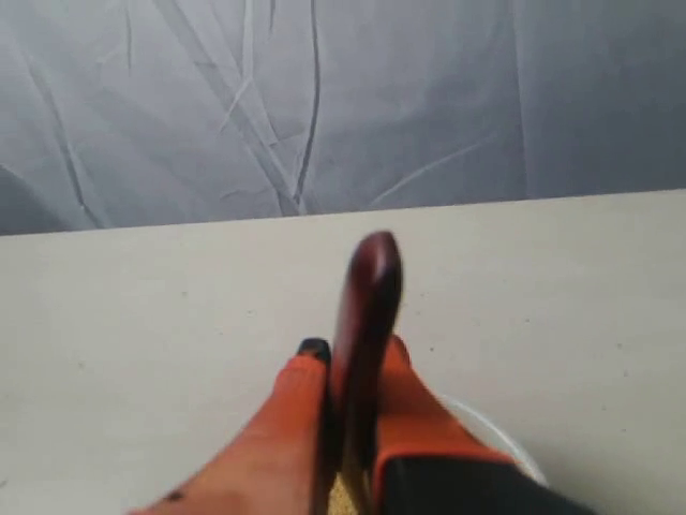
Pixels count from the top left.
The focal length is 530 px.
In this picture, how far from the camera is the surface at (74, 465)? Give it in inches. approx. 11.7 in
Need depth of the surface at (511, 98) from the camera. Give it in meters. approx. 0.453 m
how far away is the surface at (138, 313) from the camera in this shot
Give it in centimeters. approx. 38.7 cm
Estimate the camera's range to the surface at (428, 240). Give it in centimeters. approx. 36.8 cm
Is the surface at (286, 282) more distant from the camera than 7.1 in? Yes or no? yes
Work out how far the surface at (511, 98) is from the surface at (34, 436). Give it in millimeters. approx. 428 mm
